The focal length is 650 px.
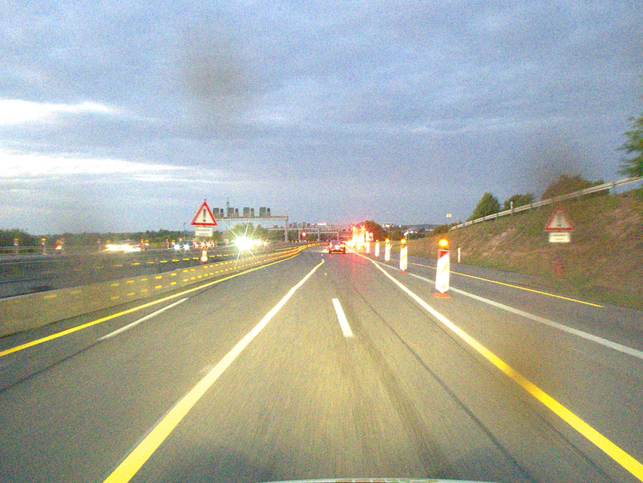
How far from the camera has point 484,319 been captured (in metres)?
12.5

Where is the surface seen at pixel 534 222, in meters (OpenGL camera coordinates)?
(14.48, 1.24, -43.54)

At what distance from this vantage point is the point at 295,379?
7009 mm

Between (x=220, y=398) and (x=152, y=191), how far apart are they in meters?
21.9

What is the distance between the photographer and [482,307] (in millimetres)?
14771

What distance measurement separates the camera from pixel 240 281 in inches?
898

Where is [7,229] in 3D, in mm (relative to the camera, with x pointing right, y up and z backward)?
(-34776, 1237, -73570)

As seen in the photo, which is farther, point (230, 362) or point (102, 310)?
point (102, 310)

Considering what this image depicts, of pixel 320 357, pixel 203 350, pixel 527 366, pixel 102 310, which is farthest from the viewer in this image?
pixel 102 310

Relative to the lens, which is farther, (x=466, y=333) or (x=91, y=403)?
(x=466, y=333)

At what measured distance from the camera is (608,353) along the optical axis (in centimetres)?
874

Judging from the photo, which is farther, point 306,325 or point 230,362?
point 306,325

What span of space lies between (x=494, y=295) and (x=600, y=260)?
12.8 meters

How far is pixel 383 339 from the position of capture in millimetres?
9815

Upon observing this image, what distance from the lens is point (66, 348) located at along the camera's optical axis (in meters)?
8.94

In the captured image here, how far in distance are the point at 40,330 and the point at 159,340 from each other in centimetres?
244

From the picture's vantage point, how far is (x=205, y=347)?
29.8 ft

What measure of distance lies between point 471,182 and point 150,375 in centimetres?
1243

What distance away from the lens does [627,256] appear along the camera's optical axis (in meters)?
24.6

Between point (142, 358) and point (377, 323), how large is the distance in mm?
4815

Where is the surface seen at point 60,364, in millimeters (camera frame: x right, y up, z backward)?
(-3094, -1391, -7880)

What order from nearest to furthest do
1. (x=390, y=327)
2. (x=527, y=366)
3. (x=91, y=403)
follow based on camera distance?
(x=91, y=403) < (x=527, y=366) < (x=390, y=327)

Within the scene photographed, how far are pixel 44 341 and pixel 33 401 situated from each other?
368 cm
